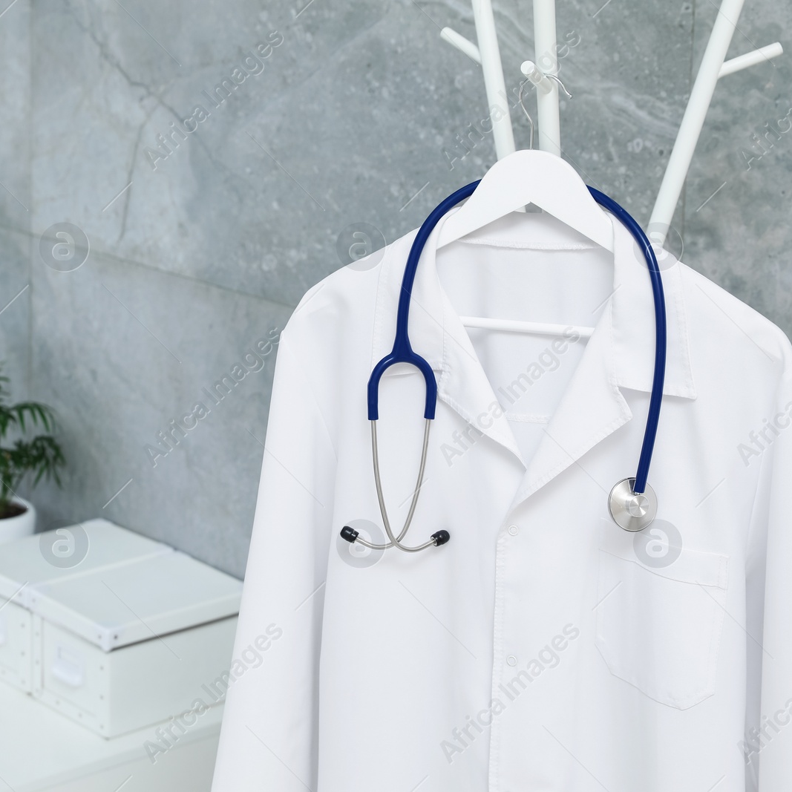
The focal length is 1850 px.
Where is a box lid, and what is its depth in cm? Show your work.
Pixel: (136, 599)
Opposite edges: (29, 608), (240, 589)
Apparent size = √((240 − 29)² + (608 − 589)²) = 212 px
Physical size ≈ 25.5 cm
Distance from the camera = focal length × physical size ÷ apparent size = 1850 × 25.5 ÷ 212 = 222.5 cm
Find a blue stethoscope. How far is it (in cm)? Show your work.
Pixel: (623, 494)
Opposite edges: (370, 430), (666, 348)
Apparent size = √((666 − 370)² + (430 − 348)²) = 307 px
Physical size ≈ 26.2 cm
Distance from the camera = focal length × physical size ÷ apparent size = 1850 × 26.2 ÷ 307 = 157.9 cm
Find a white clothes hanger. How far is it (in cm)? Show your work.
Pixel: (515, 196)
Opposite edges: (513, 332), (539, 151)
Apparent size = √((539 − 513)² + (332 − 151)²) = 183 px
Physical size ≈ 15.9 cm
Distance from the camera = focal length × physical size ÷ apparent size = 1850 × 15.9 ÷ 183 = 160.7 cm
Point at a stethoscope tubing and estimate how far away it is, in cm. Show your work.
Pixel: (427, 372)
Opposite edges: (398, 311), (666, 340)
Apparent size = √((666 − 398)² + (340 − 311)²) = 270 px
Physical size ≈ 23.9 cm
Distance from the camera = focal length × physical size ÷ apparent size = 1850 × 23.9 ÷ 270 = 163.8 cm
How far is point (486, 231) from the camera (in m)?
1.672
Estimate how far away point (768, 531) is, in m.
1.554
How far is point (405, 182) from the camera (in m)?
2.039
